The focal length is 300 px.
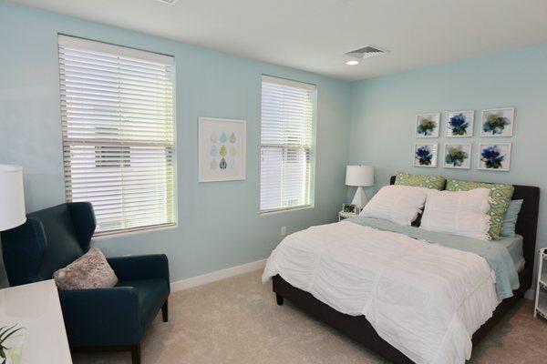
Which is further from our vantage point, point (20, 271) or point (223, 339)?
point (223, 339)

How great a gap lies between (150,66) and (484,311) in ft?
11.1

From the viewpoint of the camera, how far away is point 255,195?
370 cm

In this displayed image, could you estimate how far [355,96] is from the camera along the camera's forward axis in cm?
452

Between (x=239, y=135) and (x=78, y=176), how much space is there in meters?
1.61

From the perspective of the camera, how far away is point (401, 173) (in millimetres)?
3842

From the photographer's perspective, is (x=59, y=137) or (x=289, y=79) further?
(x=289, y=79)

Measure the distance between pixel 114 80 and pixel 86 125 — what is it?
469mm

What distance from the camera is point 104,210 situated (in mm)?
2740

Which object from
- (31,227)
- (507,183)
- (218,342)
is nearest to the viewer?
(31,227)

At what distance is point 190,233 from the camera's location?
320 centimetres

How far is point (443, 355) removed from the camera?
1.68 m

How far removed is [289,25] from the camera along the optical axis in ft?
8.29

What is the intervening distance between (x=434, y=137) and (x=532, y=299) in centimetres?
193

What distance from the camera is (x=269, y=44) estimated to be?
9.79ft

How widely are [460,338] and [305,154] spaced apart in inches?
114

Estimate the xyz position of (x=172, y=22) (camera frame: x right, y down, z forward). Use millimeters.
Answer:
(-835, -1326, 2510)

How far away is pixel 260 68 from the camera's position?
355 cm

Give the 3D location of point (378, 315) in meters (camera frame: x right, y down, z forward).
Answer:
(0.69, 0.87, 1.98)

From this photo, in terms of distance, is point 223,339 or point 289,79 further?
point 289,79

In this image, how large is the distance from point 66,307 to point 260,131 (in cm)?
252

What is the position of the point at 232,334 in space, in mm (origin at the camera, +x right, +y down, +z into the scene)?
(-334, 1231, 2441)

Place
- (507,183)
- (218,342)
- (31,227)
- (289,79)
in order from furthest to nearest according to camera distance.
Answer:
(289,79)
(507,183)
(218,342)
(31,227)
